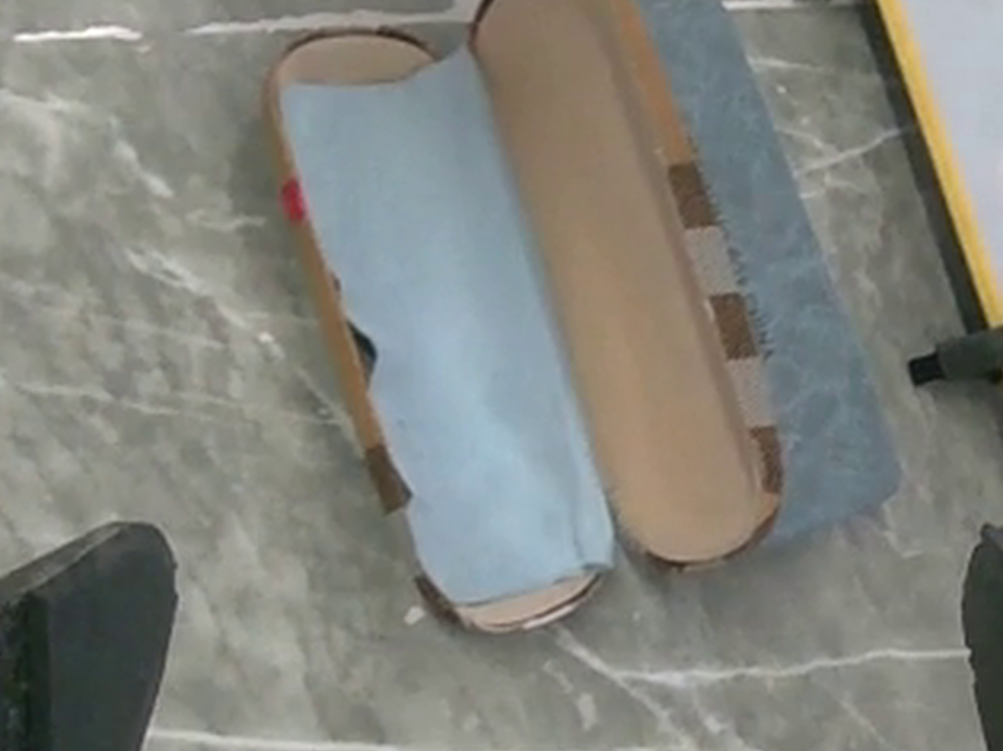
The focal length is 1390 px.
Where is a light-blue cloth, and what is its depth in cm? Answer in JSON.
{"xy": [412, 198], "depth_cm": 35.7}
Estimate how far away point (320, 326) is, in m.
0.34
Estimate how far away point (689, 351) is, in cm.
35.1
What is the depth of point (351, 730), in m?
0.33
